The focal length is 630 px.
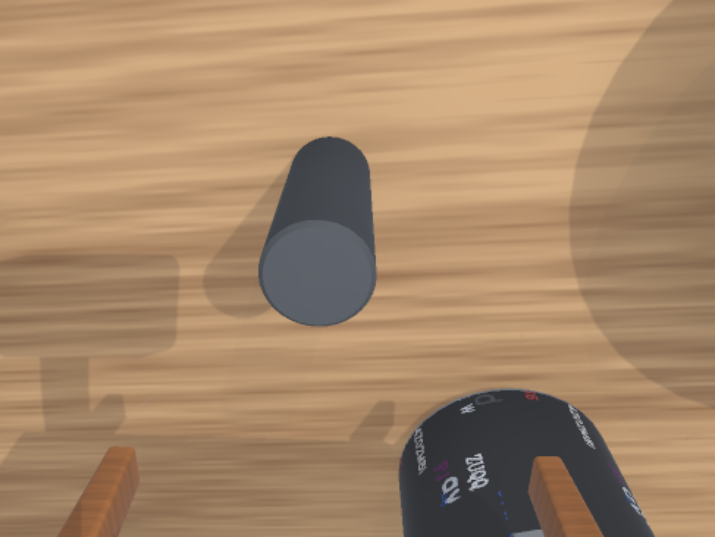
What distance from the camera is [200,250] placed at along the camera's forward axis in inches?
7.89

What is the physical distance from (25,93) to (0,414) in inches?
4.79

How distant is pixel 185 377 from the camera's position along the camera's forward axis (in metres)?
0.222

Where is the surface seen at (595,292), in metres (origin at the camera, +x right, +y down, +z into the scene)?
(0.076, 0.008, 0.207)

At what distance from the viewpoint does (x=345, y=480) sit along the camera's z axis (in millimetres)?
241

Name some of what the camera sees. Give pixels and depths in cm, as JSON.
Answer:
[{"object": "cylinder", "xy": [322, 236], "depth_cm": 12.3}]

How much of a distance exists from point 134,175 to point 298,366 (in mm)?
84

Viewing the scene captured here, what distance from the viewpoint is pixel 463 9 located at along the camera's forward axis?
170 mm

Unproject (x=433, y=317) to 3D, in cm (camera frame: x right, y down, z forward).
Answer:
(2.5, 1.6, 21.1)

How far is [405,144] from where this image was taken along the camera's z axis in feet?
0.610

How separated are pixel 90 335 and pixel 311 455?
91mm

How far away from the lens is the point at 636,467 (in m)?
0.238

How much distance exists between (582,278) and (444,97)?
0.074 meters

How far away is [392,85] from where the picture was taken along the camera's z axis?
179 mm

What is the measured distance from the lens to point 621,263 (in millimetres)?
203
